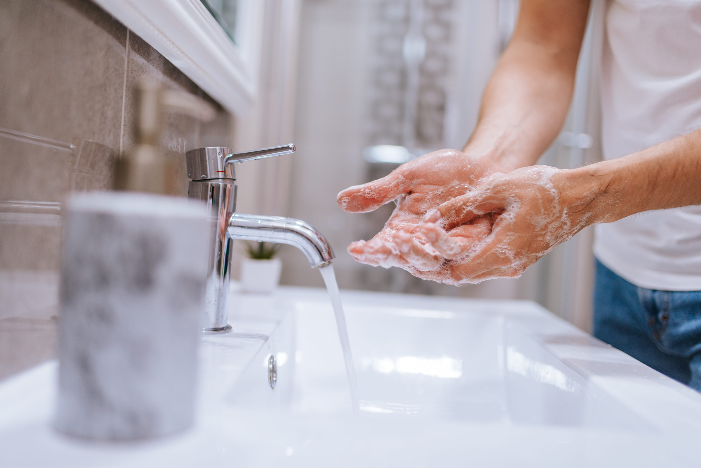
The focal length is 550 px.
Q: Okay, the blurred tumbler versus the chrome faucet: which one's closer to the camera?
A: Closer: the blurred tumbler
Q: What distance separates the spot at pixel x=659, y=287 from the camera? Answer in centimetres.
A: Looks like 54.9 cm.
Q: The spot at pixel x=45, y=94 or the spot at pixel x=489, y=361: which one is nearer the camera?
A: The spot at pixel x=45, y=94 is nearer.
Q: I'd like to know the distance between the chrome faucet at x=240, y=224 and the blurred tumbler at x=129, y=314. Answer in centimetres.
A: roughly 21.0 cm
Q: What is the depth value of the spot at pixel x=537, y=7? Answer in centimetres.
A: It's 65.9 cm away.
Q: What distance separates the spot at pixel x=659, y=287 from the spot at pixel x=537, y=7? Answer in centimetres.
A: My estimate is 35.6 cm.
